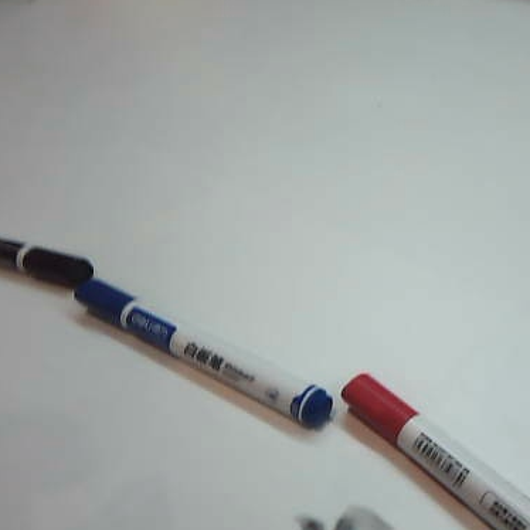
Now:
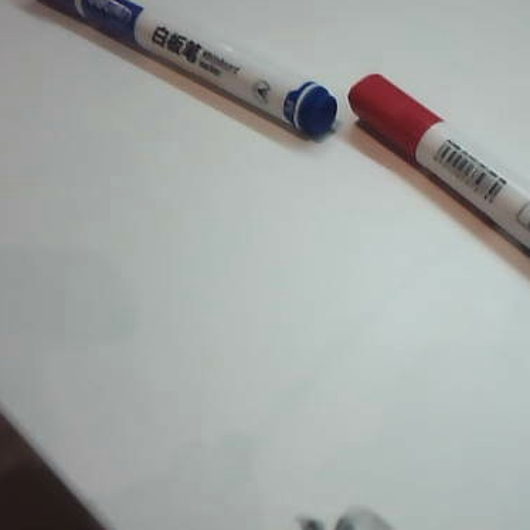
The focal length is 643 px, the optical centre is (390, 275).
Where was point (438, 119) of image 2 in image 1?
[415, 413]
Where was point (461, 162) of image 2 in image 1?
[433, 453]
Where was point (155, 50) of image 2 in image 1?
[185, 358]
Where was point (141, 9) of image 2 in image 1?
[175, 328]
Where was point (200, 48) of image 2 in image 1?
[223, 361]
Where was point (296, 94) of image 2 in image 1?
[301, 398]
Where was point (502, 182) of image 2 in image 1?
[466, 471]
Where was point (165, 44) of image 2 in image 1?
[194, 356]
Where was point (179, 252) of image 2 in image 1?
out of view
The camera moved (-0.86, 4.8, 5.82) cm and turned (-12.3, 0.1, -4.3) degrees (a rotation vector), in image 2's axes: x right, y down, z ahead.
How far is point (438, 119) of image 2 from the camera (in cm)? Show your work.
Same point in image 1: (415, 413)
Lens distortion: small
Corrected for the turn = (415, 413) rotated by (12.3, -0.1, 4.3) degrees = (408, 274)
Disparity in y = 274 - 119 = 155 px
Pixels from centre = 274 - 275 = -1 px
Depth = (focal length * move down - pixels from centre * move ahead) / disparity = (643 * 4.8 - (-1) * 5.82) / 155 = (3086.4 - (-5.82)) / 155 = 3092.22 / 155 = 19.9 cm
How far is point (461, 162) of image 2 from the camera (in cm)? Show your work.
Same point in image 1: (433, 453)
Lens distortion: small
Corrected for the turn = (433, 453) rotated by (12.3, -0.1, 4.3) degrees = (422, 313)
Disparity in y = 313 - 162 = 151 px
Pixels from centre = 313 - 275 = 38 px
Depth = (focal length * move down - pixels from centre * move ahead) / disparity = (643 * 4.8 - 38 * 5.82) / 151 = (3086.4 - 221.16) / 151 = 2865.24 / 151 = 19.0 cm
